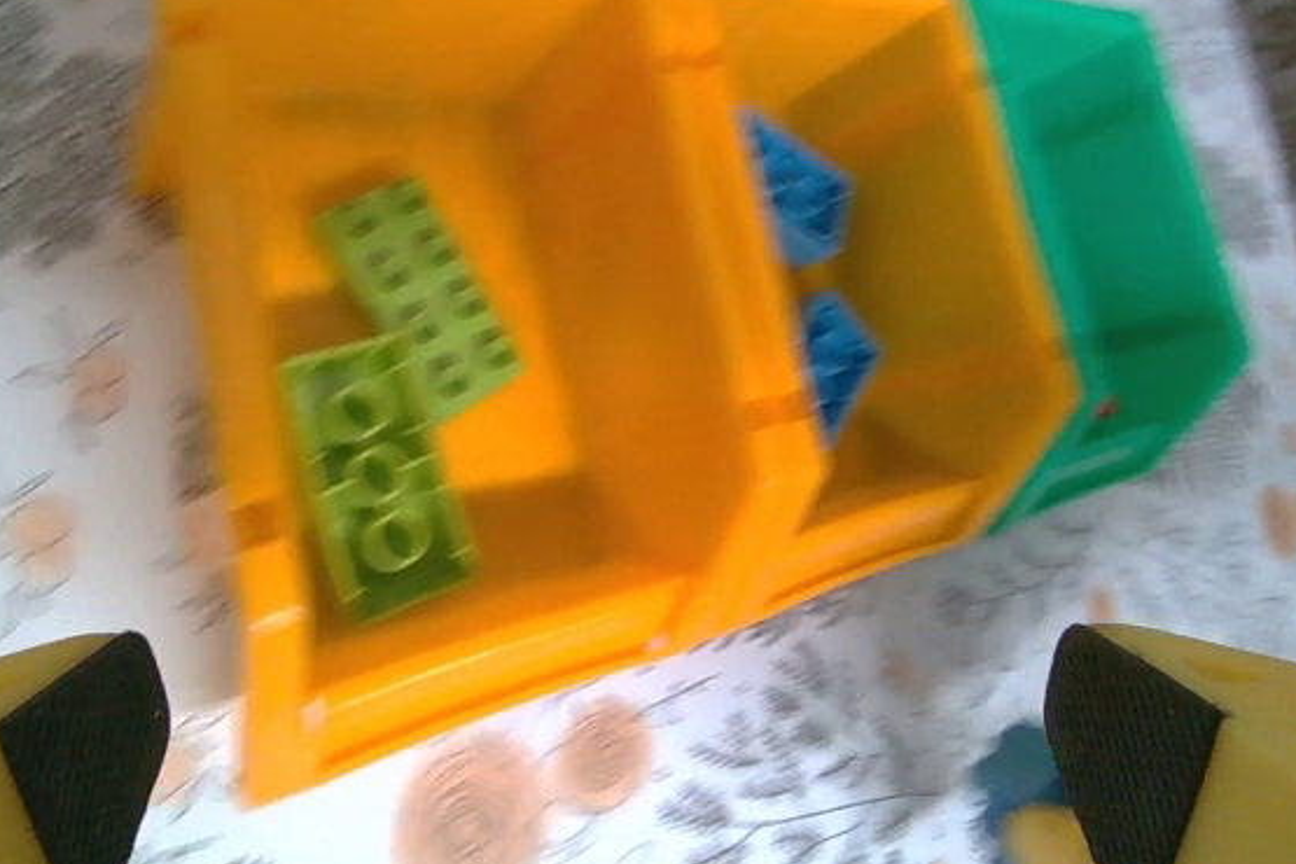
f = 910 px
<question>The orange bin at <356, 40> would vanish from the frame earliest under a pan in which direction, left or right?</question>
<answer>right</answer>
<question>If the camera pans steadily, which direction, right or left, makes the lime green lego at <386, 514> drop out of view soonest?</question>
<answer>right</answer>
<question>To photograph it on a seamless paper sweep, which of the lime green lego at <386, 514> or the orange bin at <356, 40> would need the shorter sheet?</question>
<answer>the lime green lego</answer>
